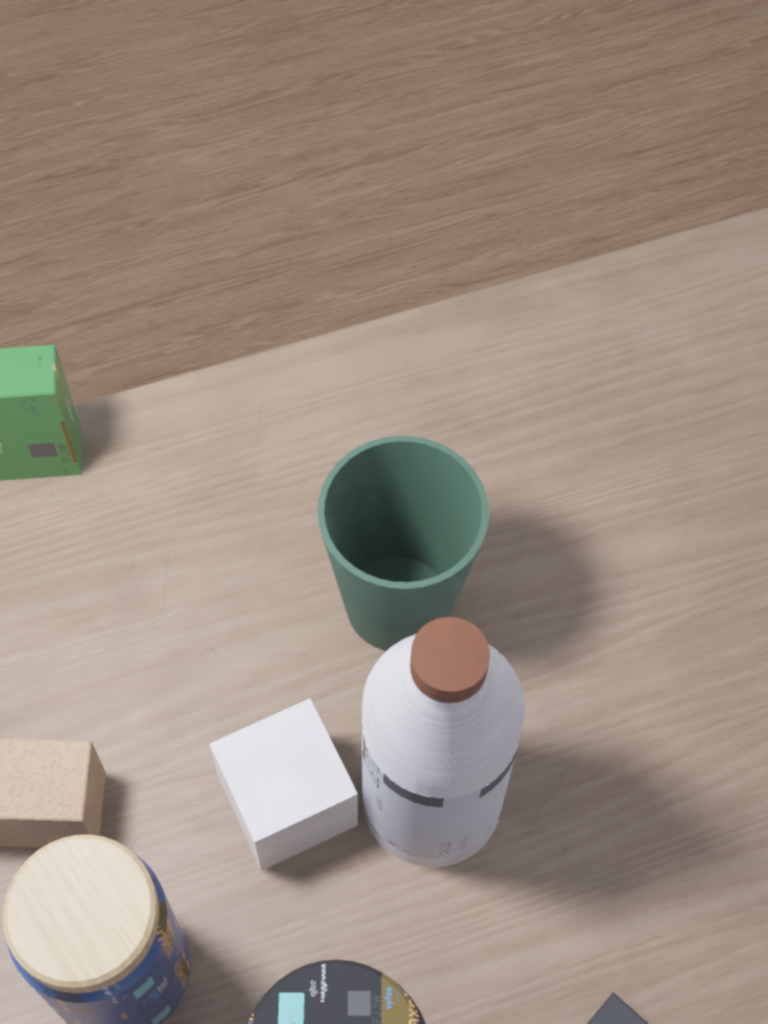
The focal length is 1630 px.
depth to the cube @ (285,784): 72.7 cm
depth to the cup @ (401,533): 81.1 cm
depth to the jar @ (96,934): 62.6 cm
depth to the point at (105,85): 205.0 cm
depth to the bottle @ (439,743): 63.5 cm
